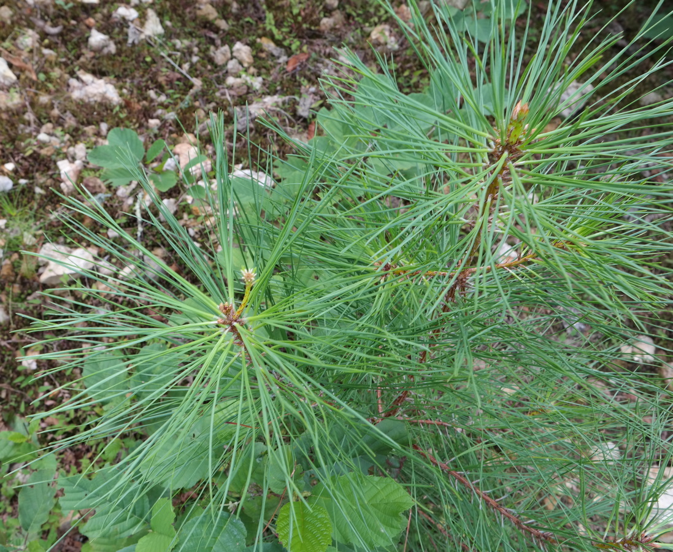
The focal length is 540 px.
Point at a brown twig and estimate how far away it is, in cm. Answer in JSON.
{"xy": [488, 499], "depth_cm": 45.1}
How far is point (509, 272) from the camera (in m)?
0.39
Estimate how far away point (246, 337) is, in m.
0.34
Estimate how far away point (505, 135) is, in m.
0.33
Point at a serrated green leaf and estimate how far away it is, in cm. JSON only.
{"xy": [364, 508], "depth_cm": 39.0}
